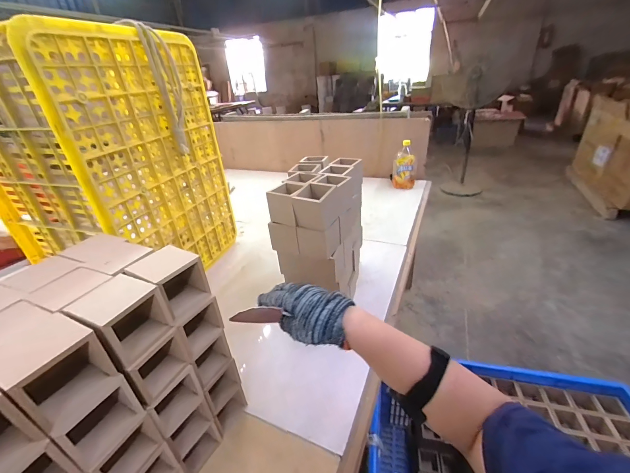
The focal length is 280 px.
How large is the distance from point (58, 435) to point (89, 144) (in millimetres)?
459

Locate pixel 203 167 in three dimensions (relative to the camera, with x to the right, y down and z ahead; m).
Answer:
(-0.309, -0.193, 0.792)

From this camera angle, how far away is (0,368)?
0.722 ft

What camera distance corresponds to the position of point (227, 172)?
1.68 m

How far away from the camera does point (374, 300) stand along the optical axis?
0.70m

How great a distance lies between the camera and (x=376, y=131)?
1.30 metres

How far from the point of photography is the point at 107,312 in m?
0.27

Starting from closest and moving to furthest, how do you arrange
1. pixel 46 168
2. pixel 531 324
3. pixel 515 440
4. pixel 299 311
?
pixel 515 440 < pixel 299 311 < pixel 46 168 < pixel 531 324

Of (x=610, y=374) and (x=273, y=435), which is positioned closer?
(x=273, y=435)

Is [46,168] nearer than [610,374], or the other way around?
[46,168]

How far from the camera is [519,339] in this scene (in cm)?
134.3

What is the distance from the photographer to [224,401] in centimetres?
44.3

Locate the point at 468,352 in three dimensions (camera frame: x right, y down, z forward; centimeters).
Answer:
(68.9, 52.1, 128.1)

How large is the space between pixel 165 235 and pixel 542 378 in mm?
1091

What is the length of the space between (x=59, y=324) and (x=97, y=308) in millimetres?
29

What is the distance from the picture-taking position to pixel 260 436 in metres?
0.44

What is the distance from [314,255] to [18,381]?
40.0cm

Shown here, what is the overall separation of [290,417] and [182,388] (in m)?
0.20

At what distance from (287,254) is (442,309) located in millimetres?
1205

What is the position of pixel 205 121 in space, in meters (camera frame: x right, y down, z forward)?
(-0.298, -0.312, 0.772)

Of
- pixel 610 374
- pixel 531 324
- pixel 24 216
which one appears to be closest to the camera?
pixel 24 216

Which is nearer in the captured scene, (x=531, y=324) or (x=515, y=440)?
(x=515, y=440)

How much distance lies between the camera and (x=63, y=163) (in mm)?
498
